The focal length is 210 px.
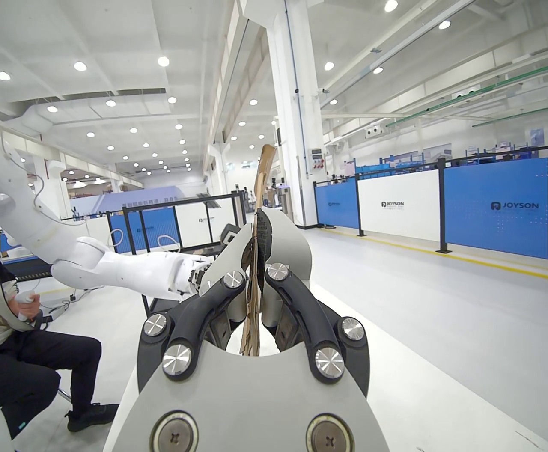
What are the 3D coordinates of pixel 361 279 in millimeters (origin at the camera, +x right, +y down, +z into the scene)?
(1027, 594, 2047)

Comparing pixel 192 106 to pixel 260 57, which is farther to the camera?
pixel 192 106

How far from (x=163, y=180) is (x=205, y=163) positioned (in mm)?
1197

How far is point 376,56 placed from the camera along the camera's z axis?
12.387 feet

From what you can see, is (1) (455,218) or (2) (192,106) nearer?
(1) (455,218)

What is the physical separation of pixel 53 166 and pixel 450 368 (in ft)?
22.569

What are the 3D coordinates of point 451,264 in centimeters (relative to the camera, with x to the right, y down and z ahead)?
(202.1, 45.7, 202.9)

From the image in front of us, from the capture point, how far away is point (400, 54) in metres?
3.705

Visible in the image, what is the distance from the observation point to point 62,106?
4059 millimetres

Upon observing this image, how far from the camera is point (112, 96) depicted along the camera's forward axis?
4267 mm

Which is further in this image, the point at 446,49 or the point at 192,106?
the point at 192,106

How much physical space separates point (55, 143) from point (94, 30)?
10.185ft

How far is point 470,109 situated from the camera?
10.810 feet

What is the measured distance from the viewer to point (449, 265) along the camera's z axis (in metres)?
2.023

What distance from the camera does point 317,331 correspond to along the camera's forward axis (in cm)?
6.5

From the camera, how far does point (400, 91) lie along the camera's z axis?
13.379 feet

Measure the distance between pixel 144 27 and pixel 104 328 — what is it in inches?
172.66

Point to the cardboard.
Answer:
[261, 170]
